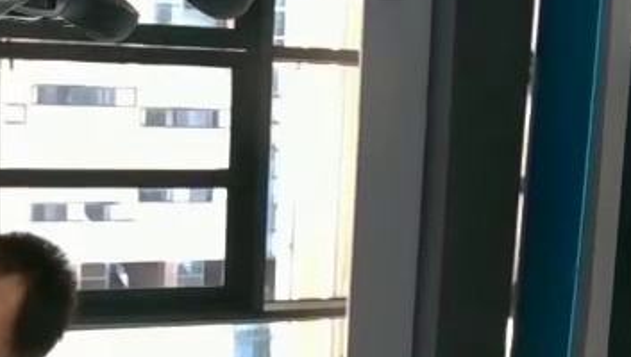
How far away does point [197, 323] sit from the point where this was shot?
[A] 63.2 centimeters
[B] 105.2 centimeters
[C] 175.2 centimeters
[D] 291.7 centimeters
D
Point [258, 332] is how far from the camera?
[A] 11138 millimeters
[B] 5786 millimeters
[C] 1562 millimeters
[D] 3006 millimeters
D
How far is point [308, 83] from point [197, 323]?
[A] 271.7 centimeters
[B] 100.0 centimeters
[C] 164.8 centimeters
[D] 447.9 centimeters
B
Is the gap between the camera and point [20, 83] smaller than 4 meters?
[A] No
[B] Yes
B
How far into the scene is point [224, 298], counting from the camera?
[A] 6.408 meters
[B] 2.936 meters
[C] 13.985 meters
B
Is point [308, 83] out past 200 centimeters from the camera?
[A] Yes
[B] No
A
